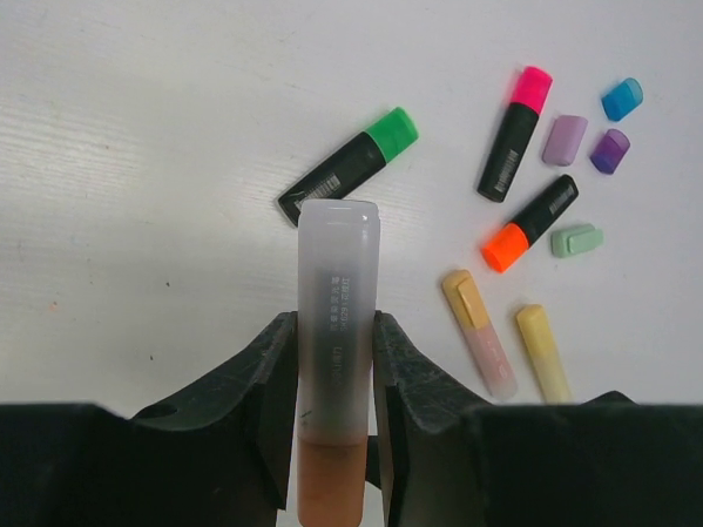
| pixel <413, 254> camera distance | 33.4 centimetres |
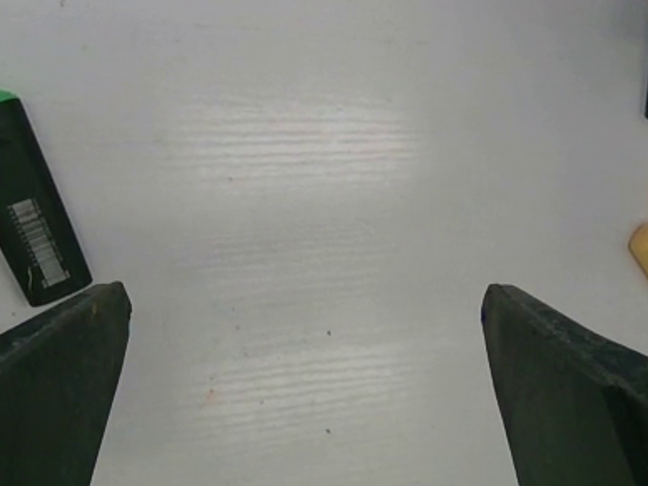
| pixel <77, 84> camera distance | 24.9 centimetres |
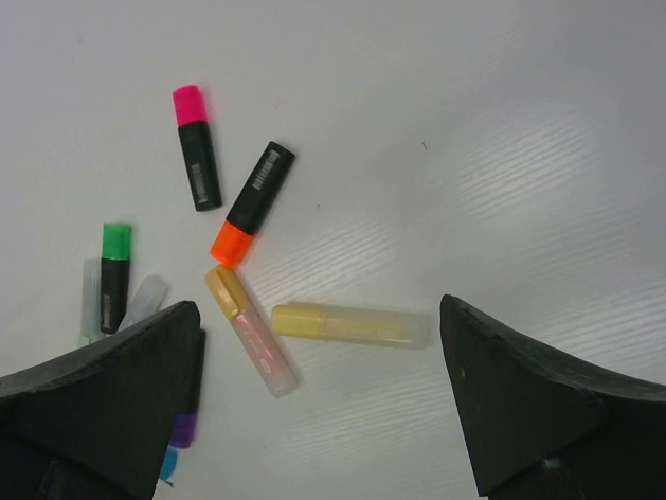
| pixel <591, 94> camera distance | 25.9 centimetres |
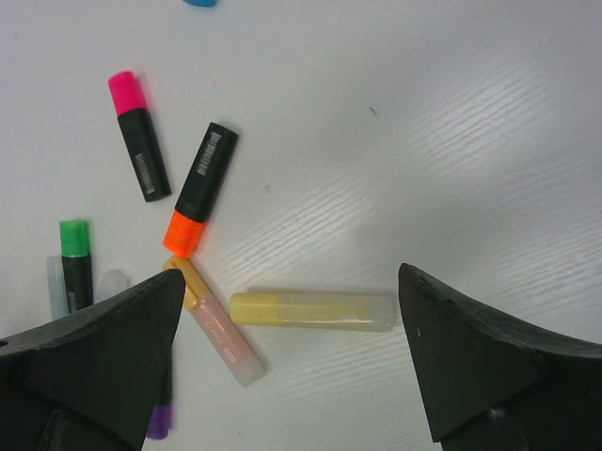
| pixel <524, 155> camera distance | 21.0 centimetres |
